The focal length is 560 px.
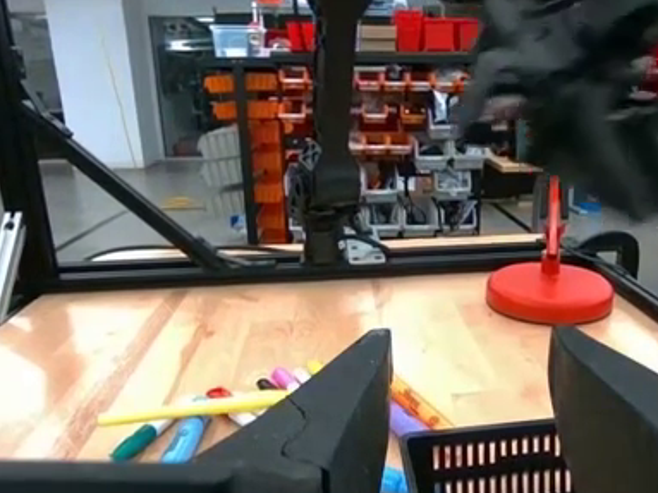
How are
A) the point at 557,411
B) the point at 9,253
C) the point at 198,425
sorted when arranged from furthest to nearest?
1. the point at 9,253
2. the point at 198,425
3. the point at 557,411

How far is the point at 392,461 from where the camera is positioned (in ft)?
1.25

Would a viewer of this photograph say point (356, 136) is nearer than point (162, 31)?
Yes

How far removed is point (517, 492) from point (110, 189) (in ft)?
1.93

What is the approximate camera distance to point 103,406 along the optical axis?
0.48 metres

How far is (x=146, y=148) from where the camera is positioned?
17.911 feet

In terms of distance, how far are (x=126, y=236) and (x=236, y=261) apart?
3.09 m

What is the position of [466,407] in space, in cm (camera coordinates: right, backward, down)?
(11.2, -43.6, 13.1)

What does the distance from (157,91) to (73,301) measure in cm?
505.7

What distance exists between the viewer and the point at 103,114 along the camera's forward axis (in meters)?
5.34

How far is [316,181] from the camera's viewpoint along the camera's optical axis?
707mm

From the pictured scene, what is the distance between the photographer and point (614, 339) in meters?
0.53

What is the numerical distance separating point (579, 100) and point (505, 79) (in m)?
0.05

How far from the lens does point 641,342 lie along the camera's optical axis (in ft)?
1.69

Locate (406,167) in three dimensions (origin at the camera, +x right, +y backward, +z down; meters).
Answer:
(0.332, -2.328, -0.334)

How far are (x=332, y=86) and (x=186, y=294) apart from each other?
1.041ft

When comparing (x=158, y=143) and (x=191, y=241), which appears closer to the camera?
(x=191, y=241)

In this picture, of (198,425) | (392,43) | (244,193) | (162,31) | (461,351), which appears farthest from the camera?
(162,31)

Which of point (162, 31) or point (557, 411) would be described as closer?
point (557, 411)

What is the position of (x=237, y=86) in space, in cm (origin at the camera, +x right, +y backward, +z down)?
(-39.0, -254.4, -70.7)

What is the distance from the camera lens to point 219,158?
108.04 inches

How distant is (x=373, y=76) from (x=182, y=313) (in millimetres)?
1789

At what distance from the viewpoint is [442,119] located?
2.21m
